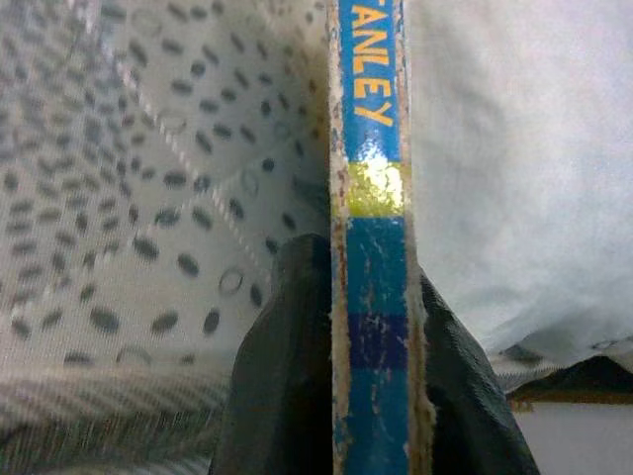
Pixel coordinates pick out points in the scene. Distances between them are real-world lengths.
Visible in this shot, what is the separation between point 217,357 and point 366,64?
92 mm

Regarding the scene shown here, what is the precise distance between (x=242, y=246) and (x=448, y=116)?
15.0 cm

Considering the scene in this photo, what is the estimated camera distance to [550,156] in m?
0.186

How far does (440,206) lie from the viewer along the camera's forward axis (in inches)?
8.35

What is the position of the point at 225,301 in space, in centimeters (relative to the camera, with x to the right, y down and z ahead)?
(-3.0, 2.0, 12.7)

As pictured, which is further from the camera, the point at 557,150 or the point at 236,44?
the point at 557,150

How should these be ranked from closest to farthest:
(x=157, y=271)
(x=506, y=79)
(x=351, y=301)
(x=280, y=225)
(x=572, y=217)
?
(x=351, y=301), (x=157, y=271), (x=280, y=225), (x=572, y=217), (x=506, y=79)

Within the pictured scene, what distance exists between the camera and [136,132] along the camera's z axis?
0.122m

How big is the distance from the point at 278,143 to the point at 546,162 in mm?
124

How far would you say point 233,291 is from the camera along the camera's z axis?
13.0cm

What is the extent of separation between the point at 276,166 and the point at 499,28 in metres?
0.154

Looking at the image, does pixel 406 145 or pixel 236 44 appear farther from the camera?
pixel 236 44

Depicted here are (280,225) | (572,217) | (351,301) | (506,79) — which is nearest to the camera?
(351,301)

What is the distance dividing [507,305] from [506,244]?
0.092ft

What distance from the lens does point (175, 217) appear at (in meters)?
0.123

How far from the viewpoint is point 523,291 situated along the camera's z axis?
183mm

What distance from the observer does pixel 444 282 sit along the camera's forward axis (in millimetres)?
200

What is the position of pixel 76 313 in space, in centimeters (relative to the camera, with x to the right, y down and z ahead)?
(-6.3, 2.0, 10.3)

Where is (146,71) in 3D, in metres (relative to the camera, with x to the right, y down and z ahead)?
(-0.056, -0.053, 0.129)

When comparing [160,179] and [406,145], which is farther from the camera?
[160,179]

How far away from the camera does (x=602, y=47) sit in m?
0.193

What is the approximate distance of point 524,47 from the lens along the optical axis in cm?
20.6

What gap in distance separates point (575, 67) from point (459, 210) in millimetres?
86
